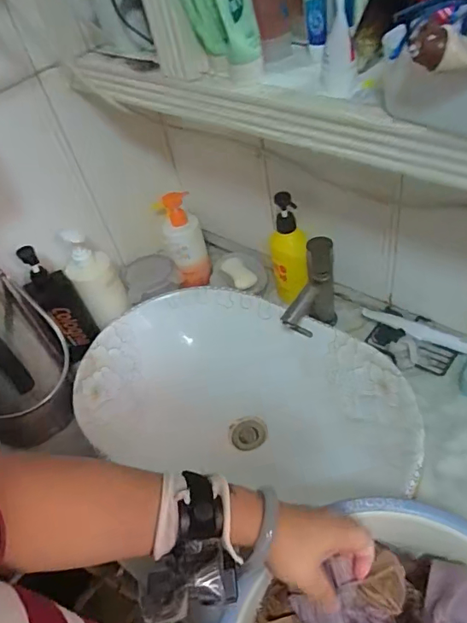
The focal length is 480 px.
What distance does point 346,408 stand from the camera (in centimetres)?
79.8

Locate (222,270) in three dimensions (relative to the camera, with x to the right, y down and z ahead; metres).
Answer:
(-0.020, -0.081, 1.011)

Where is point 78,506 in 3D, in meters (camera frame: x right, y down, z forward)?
(-0.118, 0.150, 0.370)

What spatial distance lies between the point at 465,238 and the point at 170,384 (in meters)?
0.56

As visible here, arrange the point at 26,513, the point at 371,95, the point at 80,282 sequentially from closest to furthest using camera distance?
the point at 26,513 < the point at 371,95 < the point at 80,282

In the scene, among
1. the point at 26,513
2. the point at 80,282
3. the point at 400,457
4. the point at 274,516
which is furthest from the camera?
the point at 80,282

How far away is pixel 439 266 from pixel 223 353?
41.2 cm

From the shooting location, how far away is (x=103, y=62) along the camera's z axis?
721 mm

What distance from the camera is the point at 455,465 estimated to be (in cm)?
67.6

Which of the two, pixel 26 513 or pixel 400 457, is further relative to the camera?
pixel 400 457

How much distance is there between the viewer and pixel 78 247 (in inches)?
31.95

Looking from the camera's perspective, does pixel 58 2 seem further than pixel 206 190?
No

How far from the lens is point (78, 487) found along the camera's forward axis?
0.38 meters

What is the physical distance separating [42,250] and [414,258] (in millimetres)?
598

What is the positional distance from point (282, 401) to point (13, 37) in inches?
26.09

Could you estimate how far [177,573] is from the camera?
1.229 feet

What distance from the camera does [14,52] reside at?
2.214 ft

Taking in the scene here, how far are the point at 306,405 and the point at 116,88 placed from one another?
575mm

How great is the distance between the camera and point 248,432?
86.7 centimetres

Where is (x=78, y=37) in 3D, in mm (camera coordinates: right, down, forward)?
(-221, -392, 744)

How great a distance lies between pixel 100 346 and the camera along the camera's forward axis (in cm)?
90.0

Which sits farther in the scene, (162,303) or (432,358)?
(162,303)

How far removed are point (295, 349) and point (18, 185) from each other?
20.02 inches
